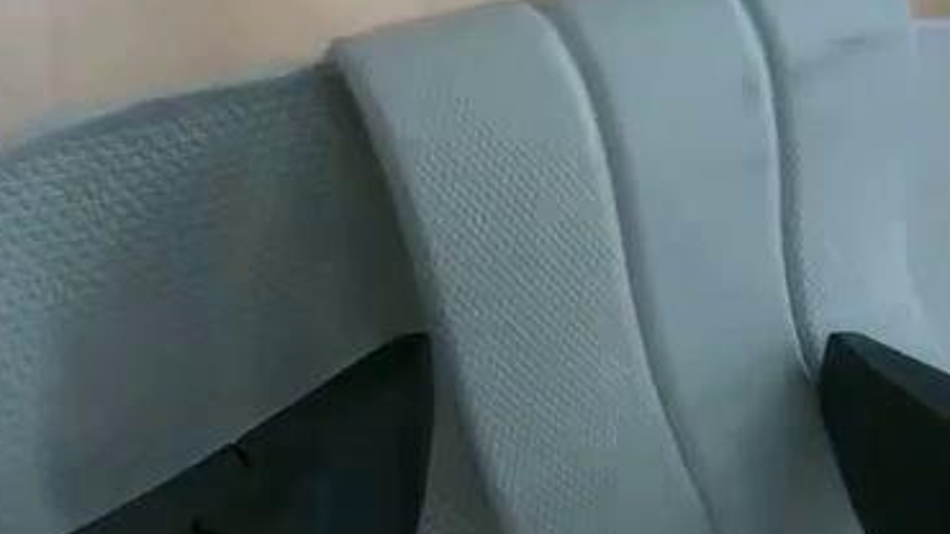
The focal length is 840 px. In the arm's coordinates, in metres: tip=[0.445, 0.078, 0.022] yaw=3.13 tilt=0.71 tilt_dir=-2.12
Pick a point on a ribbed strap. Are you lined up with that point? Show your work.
Ribbed strap: pixel (604, 206)
Going straight down, the gripper lands at: (655, 365)
Error right in the image ~ -0.013 m
Error up in the image ~ 0.017 m
Image right, in the arm's axes = (cos(yaw), sin(yaw)) = (cos(3.13), sin(3.13)) = (-1.000, 0.012)
Image up, in the arm's axes = (-sin(yaw), cos(yaw)) = (-0.012, -1.000)
Move = error right * image right + error up * image up = -0.013 * (-1.000, 0.012) + 0.017 * (-0.012, -1.000) = (0.013, -0.017) m
New position = tip + move = (0.445, 0.078) + (0.013, -0.017) = (0.458, 0.061) m
Distance to move = sqrt(0.013**2 + (-0.017)**2) = 0.021 m
Lined up (within 0.02 m)? 0.021 >= 0.02, so no
